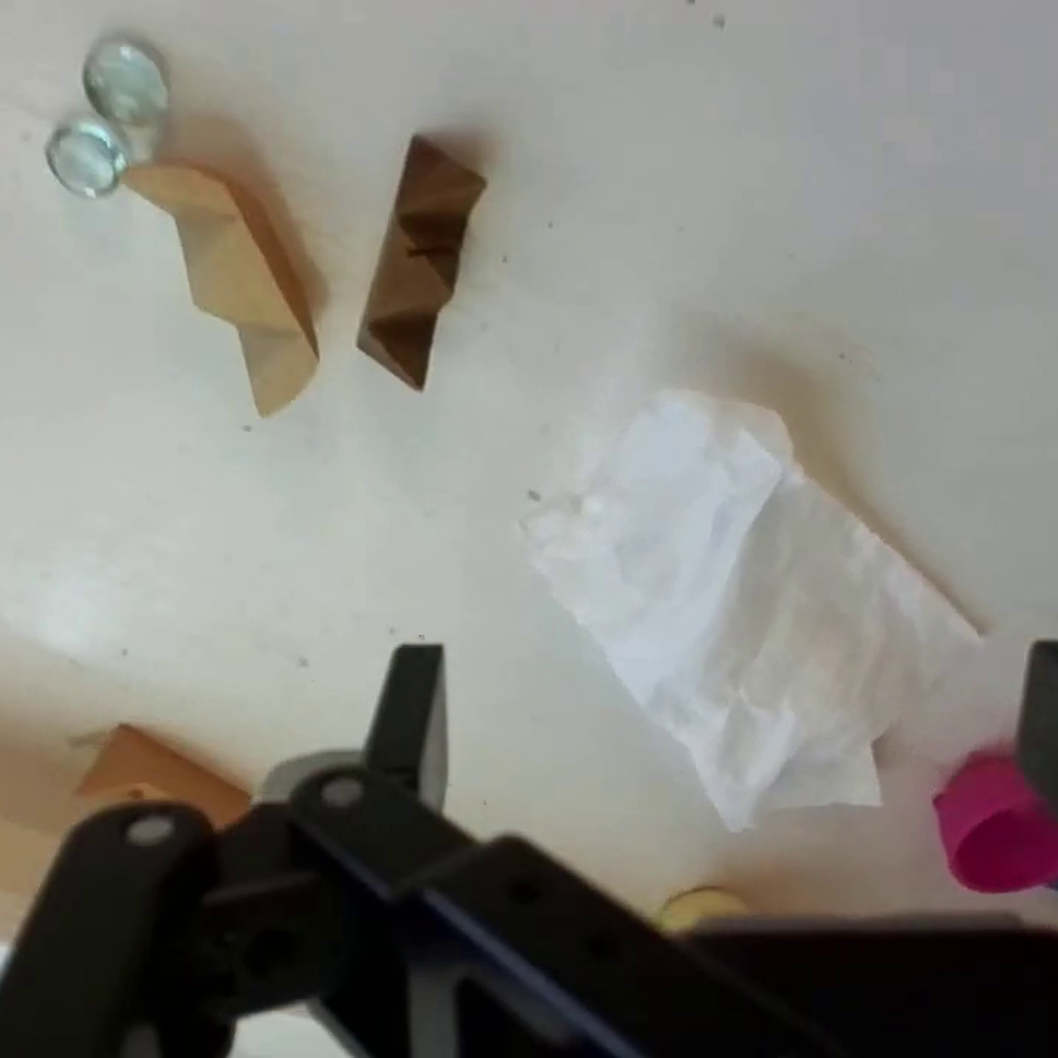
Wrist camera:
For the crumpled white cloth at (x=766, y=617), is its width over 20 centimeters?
No
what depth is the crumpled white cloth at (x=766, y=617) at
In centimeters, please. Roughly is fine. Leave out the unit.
37
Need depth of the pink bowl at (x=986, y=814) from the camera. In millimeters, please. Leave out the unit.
420
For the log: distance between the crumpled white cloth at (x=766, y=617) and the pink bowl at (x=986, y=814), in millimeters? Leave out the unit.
136
